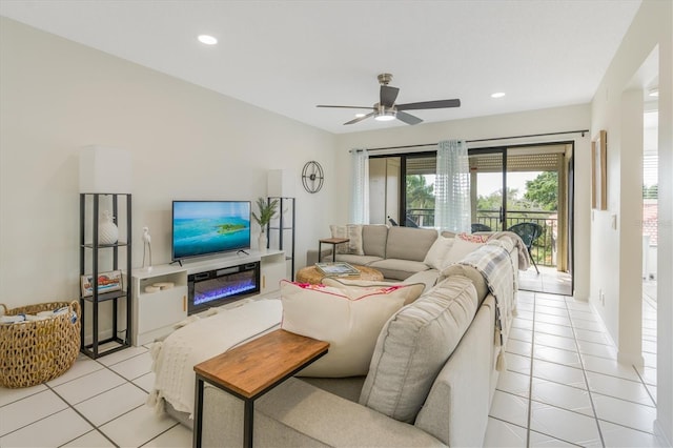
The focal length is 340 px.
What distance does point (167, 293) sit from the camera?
10.3 feet

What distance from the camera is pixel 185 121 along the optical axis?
369cm

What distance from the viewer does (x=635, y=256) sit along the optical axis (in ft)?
8.49

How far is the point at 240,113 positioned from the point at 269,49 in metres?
1.58

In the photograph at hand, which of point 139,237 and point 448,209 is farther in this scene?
point 448,209

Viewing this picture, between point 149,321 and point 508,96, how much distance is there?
448cm

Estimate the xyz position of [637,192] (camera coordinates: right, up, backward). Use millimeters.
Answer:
(2225, 229, -2545)

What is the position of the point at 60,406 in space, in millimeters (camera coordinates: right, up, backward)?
(-1651, -1091, -2061)

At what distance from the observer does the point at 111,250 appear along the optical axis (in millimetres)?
3111

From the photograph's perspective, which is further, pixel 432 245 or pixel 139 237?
pixel 432 245

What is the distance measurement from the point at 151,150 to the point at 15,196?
1.14 metres

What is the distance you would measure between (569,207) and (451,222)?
219 centimetres

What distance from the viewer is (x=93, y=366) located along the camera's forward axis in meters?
2.56

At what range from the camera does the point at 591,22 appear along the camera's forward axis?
244 cm

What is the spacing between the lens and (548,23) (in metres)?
2.46

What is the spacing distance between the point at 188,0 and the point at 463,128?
4.07 metres

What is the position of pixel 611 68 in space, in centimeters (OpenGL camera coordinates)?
(247, 139, -309)

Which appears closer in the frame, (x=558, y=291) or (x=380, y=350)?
(x=380, y=350)

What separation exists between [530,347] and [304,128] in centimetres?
423

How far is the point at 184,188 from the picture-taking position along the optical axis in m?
3.72

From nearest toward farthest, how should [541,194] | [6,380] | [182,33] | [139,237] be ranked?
[6,380]
[182,33]
[139,237]
[541,194]

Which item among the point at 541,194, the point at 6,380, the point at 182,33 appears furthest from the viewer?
the point at 541,194

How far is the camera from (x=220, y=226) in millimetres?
3908
